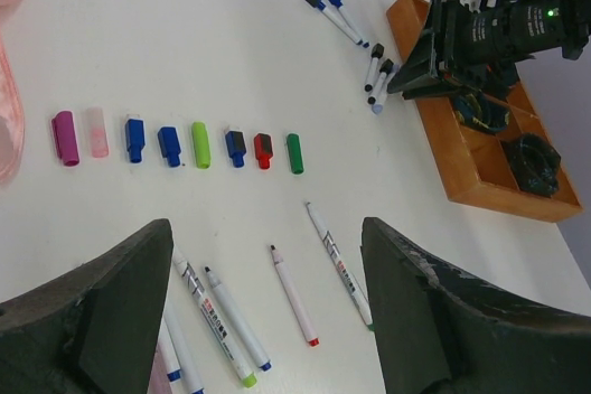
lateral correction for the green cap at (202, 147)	left by 2.2 inches
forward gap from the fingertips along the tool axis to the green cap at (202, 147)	6.9 inches
